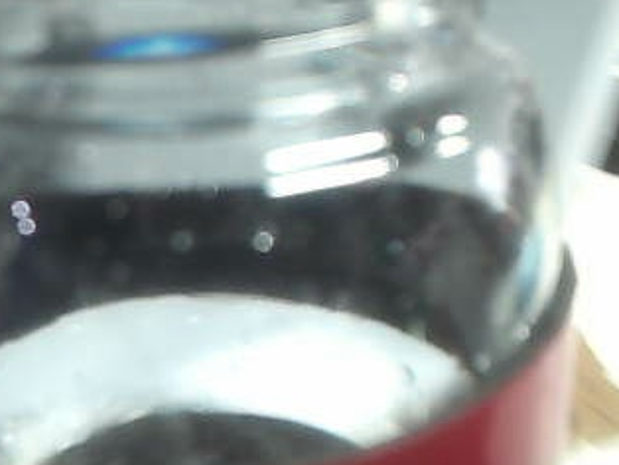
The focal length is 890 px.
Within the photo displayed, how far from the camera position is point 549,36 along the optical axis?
254 mm

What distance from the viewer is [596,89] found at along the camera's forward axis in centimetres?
25.5

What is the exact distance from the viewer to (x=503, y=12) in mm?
261

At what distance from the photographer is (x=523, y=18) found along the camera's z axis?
0.26m
